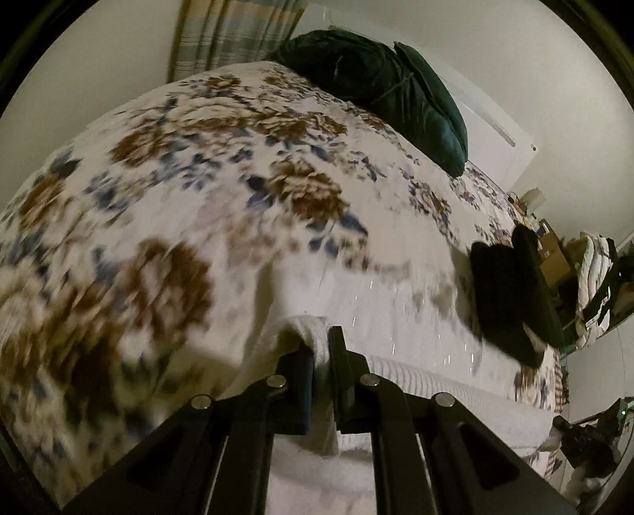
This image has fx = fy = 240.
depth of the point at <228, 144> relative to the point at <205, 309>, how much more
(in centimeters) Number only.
14.8

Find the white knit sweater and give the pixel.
<416, 317>

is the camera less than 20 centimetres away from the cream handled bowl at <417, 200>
can't see any cream handled bowl

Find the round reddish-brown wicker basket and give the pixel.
not in frame

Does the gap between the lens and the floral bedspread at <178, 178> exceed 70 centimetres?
no

